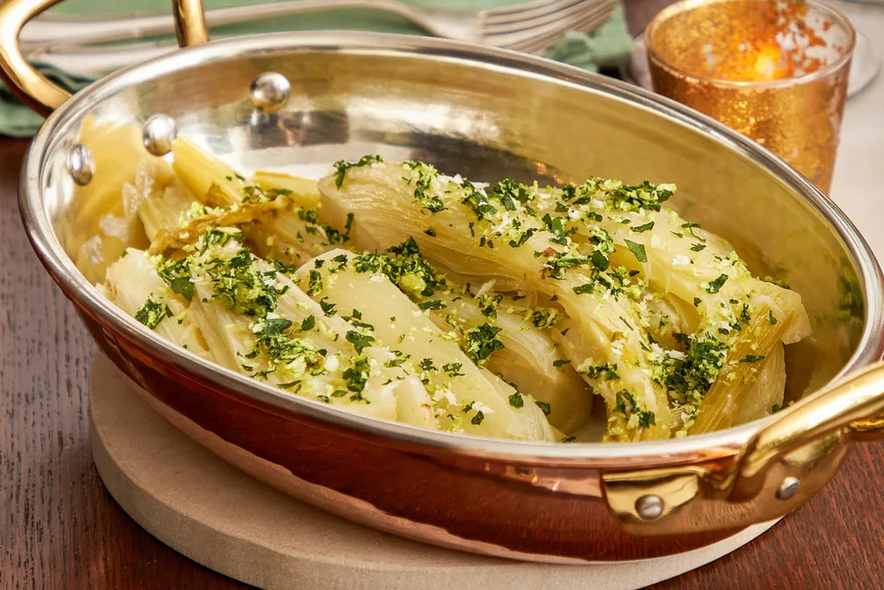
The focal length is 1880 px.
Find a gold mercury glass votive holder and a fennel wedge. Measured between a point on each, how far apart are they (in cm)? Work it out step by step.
Gold mercury glass votive holder: pixel (760, 70), depth ≈ 58.1 cm
Fennel wedge: pixel (517, 262), depth ≈ 45.2 cm
Gap across the image ≈ 8.7 cm
Depth gap = 58.1 - 45.2 = 12.9 cm
Distance = √(gap across the image² + depth gap²) = √(8.7² + 12.9²) = 15.6 cm
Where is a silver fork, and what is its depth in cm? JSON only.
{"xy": [436, 23], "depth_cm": 64.0}
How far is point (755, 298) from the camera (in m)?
0.45
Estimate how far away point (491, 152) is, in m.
0.52
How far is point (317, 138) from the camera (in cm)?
52.9
